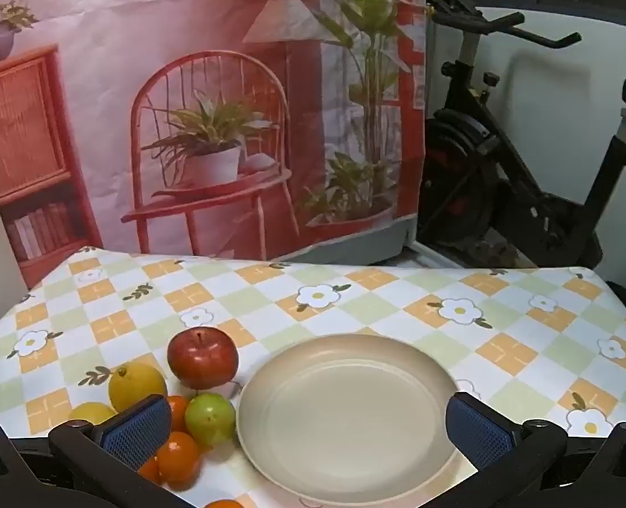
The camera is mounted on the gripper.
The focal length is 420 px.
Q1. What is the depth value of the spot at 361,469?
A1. 30.4 cm

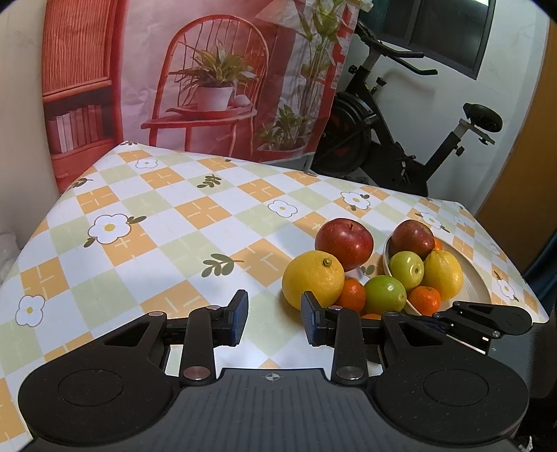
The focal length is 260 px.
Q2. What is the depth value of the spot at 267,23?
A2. 66.4 cm

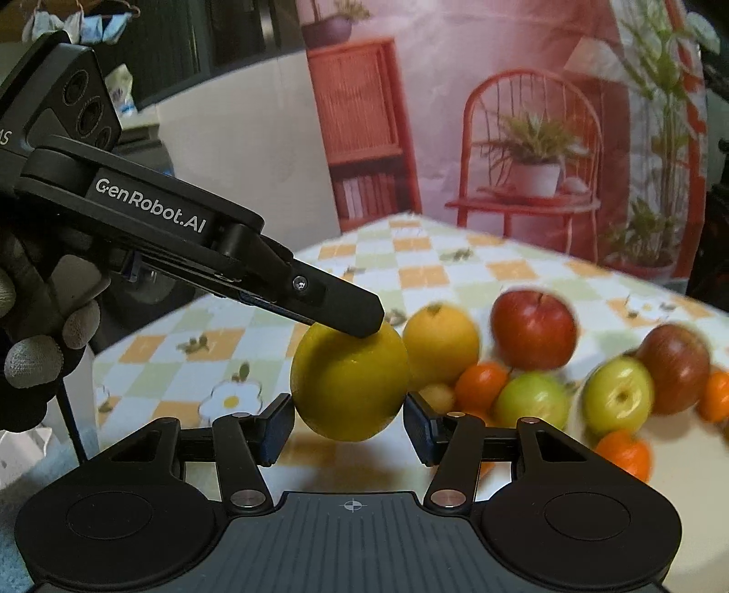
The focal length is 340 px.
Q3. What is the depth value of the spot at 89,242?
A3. 10.0 cm

